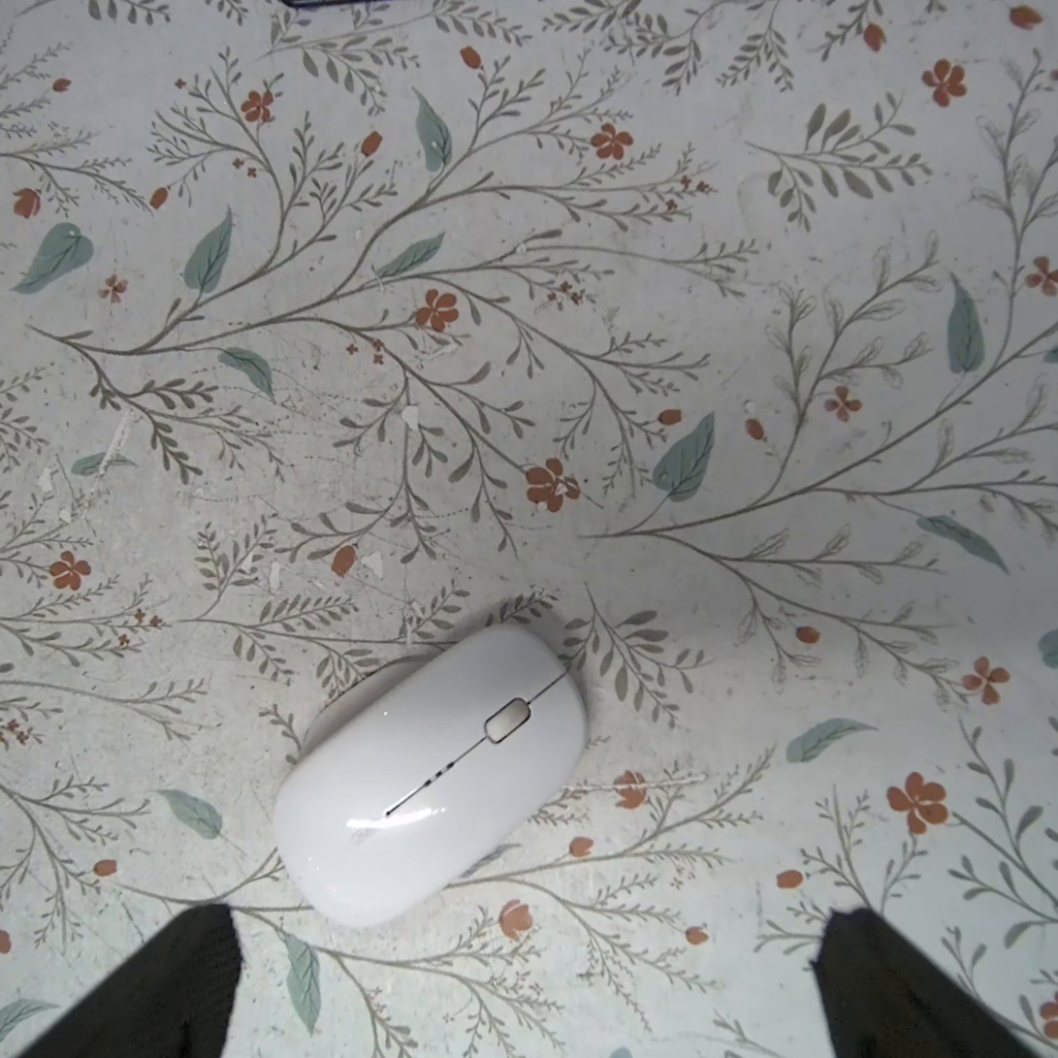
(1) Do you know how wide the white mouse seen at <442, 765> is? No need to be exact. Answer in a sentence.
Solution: For the white mouse seen at <442, 765>, the width is 6 centimeters.
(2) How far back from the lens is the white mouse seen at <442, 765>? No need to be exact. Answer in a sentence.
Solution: In this image, the depth of the white mouse seen at <442, 765> is roughly 20 centimeters.
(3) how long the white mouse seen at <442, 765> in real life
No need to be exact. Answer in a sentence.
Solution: The longest side of the white mouse seen at <442, 765> is approximately 11 centimeters.
